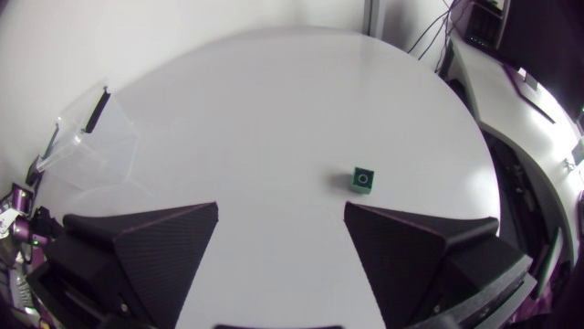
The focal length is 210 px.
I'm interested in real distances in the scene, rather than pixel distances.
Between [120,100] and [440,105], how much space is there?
37.76 inches

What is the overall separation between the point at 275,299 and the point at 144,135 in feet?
1.504

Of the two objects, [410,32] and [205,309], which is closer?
[205,309]

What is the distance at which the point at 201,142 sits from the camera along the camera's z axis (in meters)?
0.390

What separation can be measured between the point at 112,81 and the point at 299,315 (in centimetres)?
92.1

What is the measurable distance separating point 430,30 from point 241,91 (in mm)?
1125

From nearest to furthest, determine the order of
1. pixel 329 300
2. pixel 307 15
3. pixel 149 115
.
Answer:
pixel 329 300
pixel 149 115
pixel 307 15

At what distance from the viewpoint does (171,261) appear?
0.064m

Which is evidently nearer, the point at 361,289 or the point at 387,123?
the point at 361,289

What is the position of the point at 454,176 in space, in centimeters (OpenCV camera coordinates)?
(30.6, 4.1, 27.7)

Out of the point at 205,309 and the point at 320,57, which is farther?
the point at 320,57

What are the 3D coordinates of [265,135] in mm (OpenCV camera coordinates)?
(-34, -33, 375)

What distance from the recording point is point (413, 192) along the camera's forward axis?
0.280m

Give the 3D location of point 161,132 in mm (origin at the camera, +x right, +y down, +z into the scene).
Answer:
(-289, -52, 427)

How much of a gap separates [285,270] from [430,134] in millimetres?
350

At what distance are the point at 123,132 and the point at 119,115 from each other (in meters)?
0.042

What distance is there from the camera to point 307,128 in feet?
1.216

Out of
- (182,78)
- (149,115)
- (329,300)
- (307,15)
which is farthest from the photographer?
(307,15)

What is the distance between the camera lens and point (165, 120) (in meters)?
0.446

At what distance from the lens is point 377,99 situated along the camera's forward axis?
1.271ft

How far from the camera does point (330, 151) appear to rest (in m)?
0.340

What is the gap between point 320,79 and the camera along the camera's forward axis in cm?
43.8

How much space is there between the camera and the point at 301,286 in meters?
0.237
